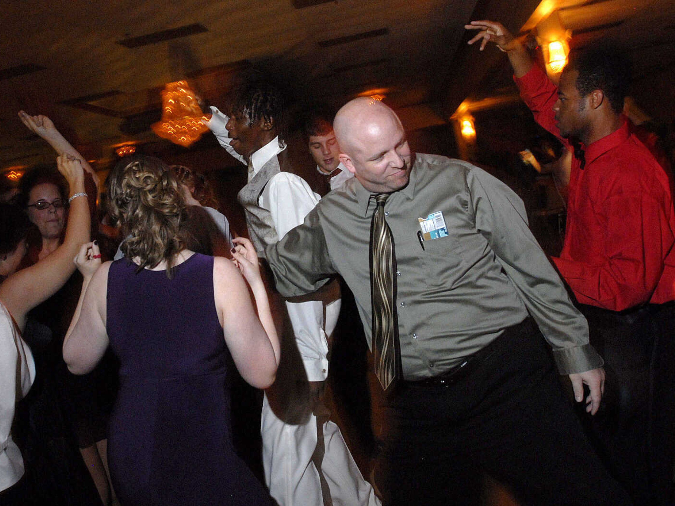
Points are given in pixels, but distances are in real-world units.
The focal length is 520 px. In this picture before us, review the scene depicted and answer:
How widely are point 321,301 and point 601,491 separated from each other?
1.11m

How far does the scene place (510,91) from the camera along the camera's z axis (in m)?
9.86

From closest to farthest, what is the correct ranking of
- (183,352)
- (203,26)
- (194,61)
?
(183,352) → (203,26) → (194,61)

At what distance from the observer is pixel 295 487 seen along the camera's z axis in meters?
1.99

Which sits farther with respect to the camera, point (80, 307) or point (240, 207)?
point (240, 207)

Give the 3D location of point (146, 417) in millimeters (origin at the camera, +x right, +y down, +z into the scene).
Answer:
(-525, 453, 1426)

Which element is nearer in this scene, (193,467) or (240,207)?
(193,467)

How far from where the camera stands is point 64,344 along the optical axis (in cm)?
153

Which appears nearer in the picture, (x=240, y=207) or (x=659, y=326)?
(x=659, y=326)

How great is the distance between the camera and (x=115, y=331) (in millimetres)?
1453

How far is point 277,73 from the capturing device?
669 centimetres

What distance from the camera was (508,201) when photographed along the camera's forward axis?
1509mm

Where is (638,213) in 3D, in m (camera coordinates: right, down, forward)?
(0.96, -0.13, 1.69)

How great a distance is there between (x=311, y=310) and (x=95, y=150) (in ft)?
28.7

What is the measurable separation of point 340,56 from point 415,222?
548 centimetres

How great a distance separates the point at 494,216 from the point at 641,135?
196 centimetres

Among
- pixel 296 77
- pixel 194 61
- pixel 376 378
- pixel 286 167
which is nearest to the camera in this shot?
pixel 286 167

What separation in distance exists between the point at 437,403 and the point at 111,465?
0.95 meters

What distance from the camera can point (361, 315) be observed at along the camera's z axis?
1.71 metres

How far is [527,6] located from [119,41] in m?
3.67

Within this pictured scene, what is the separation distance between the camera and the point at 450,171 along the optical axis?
156cm

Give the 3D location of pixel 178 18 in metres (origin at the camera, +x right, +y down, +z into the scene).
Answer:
(-1.39, -2.05, 4.51)

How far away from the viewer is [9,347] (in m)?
1.45
